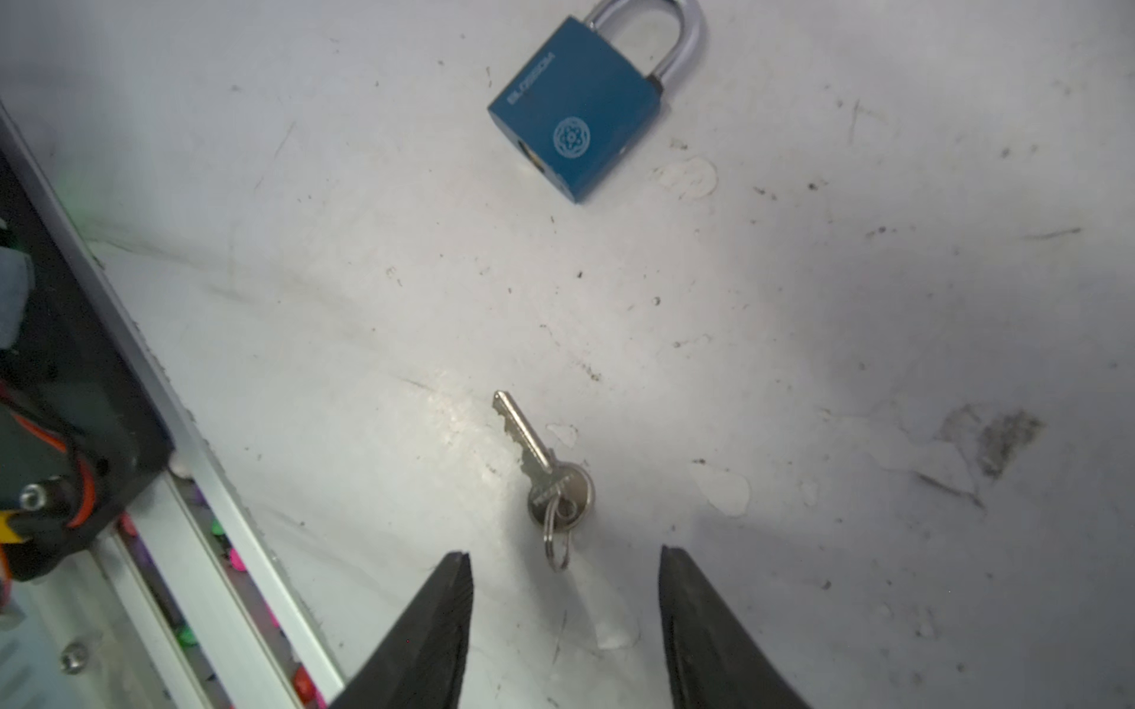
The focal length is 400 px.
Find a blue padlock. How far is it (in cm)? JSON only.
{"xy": [578, 114], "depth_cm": 11.0}
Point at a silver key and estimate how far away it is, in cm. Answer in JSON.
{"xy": [541, 462], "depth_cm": 11.9}
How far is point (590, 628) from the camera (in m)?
0.11
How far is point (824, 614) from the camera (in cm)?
10.5
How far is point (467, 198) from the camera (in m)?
0.13
